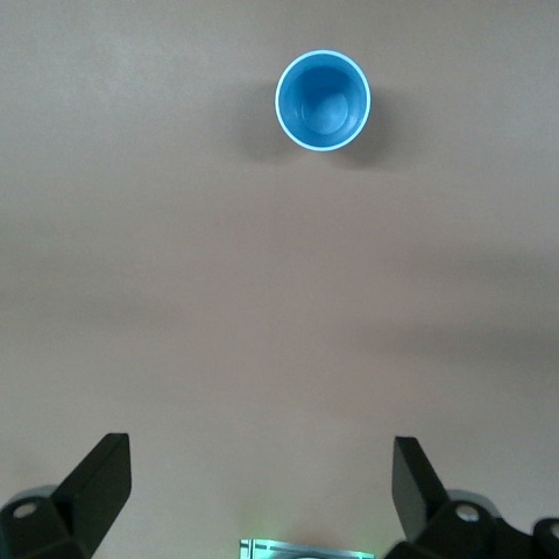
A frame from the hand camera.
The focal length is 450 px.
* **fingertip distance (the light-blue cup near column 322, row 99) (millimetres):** 389
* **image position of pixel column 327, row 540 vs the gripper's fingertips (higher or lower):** lower
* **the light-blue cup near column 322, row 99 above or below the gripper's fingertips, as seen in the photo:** above
